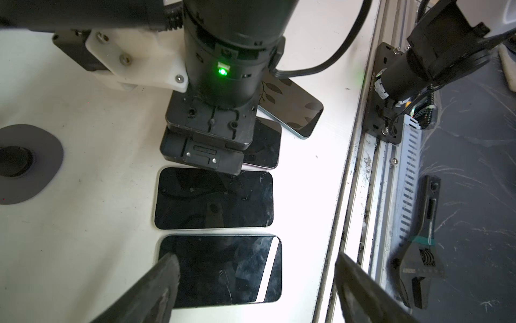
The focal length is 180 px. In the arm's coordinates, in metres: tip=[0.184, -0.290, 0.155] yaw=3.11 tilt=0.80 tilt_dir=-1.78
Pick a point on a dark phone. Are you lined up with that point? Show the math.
Dark phone: at (230, 267)
Where the gripper would land, going straight down: (235, 241)
Error right in the picture ≈ -0.006 m
Error up in the picture ≈ -0.026 m
Picture right, in the arm's axes = (cos(yaw), sin(yaw)) = (cos(3.11), sin(3.11)) = (-1.000, 0.032)
Picture up, in the arm's axes = (-sin(yaw), cos(yaw)) = (-0.032, -1.000)
Move = error right * picture right + error up * picture up = -0.006 * (-1.000, 0.032) + (-0.026) * (-0.032, -1.000) = (0.007, 0.026) m
New position = tip + move = (0.184, -0.290) + (0.007, 0.026) = (0.191, -0.264) m
Distance to move = sqrt(0.007^2 + 0.026^2) = 0.027 m
Lined up (within 0.02 m)? 0.027 >= 0.02, so no
